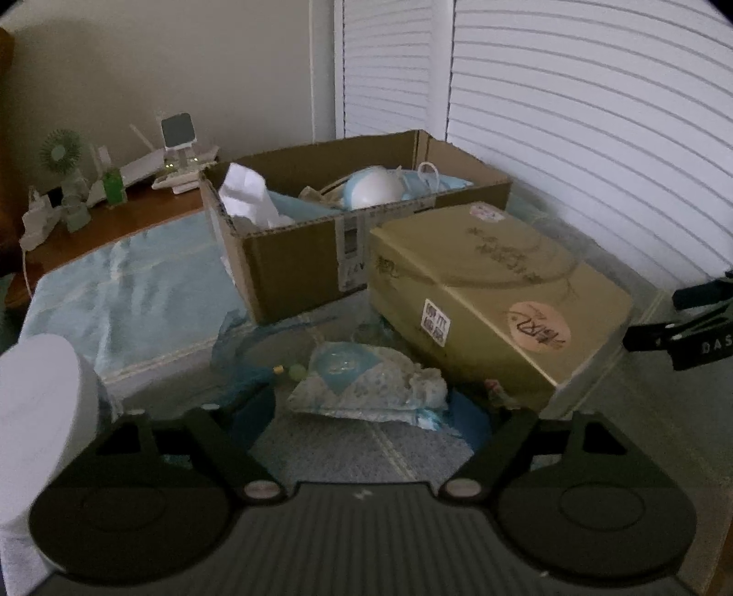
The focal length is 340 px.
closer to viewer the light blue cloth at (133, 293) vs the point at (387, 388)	the point at (387, 388)
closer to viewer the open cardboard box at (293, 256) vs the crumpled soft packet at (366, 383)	the crumpled soft packet
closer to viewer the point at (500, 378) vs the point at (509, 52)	the point at (500, 378)
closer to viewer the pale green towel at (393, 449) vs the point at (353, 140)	the pale green towel at (393, 449)
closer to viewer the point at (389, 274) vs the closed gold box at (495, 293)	the closed gold box at (495, 293)
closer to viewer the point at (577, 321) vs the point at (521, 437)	the point at (521, 437)
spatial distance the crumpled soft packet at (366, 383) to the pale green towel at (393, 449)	3.5 cm
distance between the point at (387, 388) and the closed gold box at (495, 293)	6.3 cm
